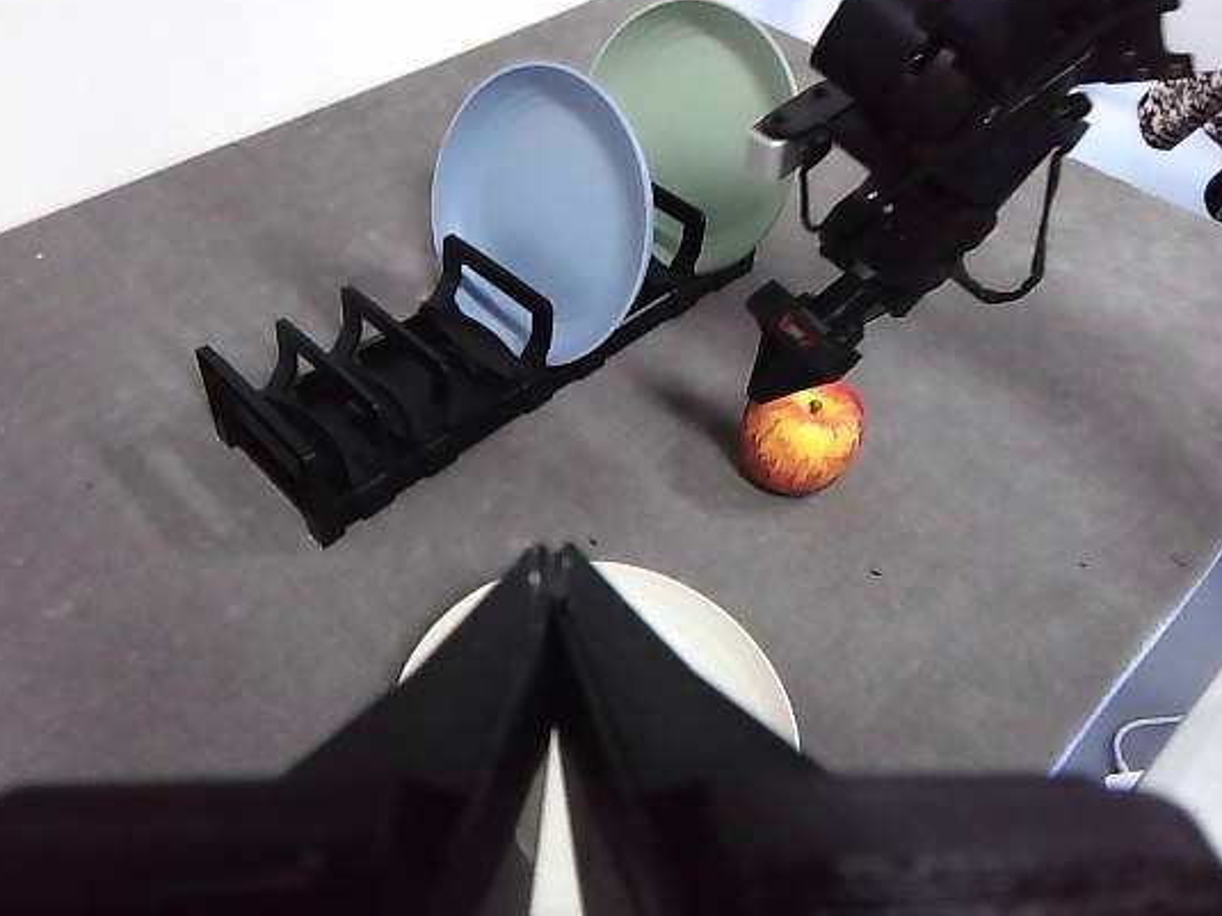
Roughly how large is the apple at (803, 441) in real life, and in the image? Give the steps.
Physical size ≈ 7.4 cm
Edges: (740, 457), (862, 427)
Size in pixels = √((862 - 740)² + (457 - 427)²) = 126 px
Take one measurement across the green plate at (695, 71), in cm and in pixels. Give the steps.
Physical size ≈ 18.0 cm
Edges: (655, 5), (772, 222)
Size in pixels = √((772 - 655)² + (222 - 5)²) = 247 px
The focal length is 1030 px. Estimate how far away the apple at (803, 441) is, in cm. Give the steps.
Distance from the camera = focal length · physical size / size in pixels = 1030 · 7.4 / 126 = 60.5 cm
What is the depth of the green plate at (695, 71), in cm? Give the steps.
Distance from the camera = focal length · physical size / size in pixels = 1030 · 18.0 / 247 = 75.1 cm
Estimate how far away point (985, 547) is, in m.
0.624
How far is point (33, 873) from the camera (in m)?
0.052
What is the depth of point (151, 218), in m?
0.835
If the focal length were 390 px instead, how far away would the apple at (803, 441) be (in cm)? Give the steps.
Distance from the camera = focal length · physical size / size in pixels = 390 · 7.4 / 126 = 22.9 cm
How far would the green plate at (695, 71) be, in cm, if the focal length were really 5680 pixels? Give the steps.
Distance from the camera = focal length · physical size / size in pixels = 5680 · 18.0 / 247 = 413.9 cm
